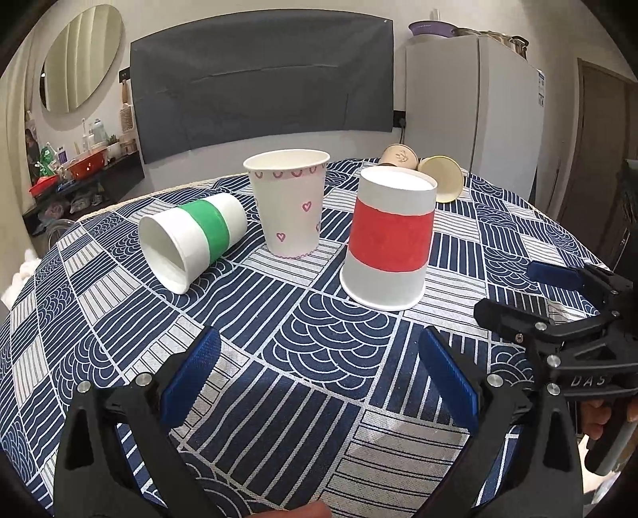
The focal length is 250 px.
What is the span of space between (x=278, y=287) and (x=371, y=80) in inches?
43.22

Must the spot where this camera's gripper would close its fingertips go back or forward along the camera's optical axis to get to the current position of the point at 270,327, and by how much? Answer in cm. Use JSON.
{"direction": "forward", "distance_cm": 3.6}

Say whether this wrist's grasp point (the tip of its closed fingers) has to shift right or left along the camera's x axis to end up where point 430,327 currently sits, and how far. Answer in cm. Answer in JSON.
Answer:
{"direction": "right", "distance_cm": 5.3}

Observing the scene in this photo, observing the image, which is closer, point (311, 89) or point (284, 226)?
point (284, 226)

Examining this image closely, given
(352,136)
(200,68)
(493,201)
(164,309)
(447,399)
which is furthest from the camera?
(352,136)

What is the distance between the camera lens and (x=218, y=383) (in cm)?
12.8

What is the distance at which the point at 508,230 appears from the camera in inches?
10.84

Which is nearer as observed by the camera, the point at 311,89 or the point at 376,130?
the point at 311,89

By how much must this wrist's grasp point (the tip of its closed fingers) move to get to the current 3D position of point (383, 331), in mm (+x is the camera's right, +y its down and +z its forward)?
(46, 15, 31)

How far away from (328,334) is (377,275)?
53mm

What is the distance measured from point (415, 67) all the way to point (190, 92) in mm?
982

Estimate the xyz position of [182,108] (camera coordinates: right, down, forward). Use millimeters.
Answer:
(-554, -616, 751)

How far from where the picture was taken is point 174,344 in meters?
0.15

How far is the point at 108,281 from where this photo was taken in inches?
7.96

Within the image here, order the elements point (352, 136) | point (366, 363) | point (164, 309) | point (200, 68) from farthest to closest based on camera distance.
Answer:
point (352, 136)
point (200, 68)
point (164, 309)
point (366, 363)

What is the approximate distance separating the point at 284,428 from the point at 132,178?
3.541 ft

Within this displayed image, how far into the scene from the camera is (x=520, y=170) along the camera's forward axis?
713 mm

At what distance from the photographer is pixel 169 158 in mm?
856

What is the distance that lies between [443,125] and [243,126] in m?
0.81

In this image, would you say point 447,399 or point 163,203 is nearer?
point 447,399

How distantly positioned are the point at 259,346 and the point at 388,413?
92 mm

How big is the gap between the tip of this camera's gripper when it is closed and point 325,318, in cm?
4.4

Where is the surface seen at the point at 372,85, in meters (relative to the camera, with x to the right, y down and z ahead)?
(0.243, -0.785, 0.882)

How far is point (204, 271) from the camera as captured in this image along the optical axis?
0.710 ft

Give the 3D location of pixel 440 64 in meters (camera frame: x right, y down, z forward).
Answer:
(0.483, -0.775, 0.652)

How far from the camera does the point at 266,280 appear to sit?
0.21 meters

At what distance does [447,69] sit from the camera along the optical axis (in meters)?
0.63
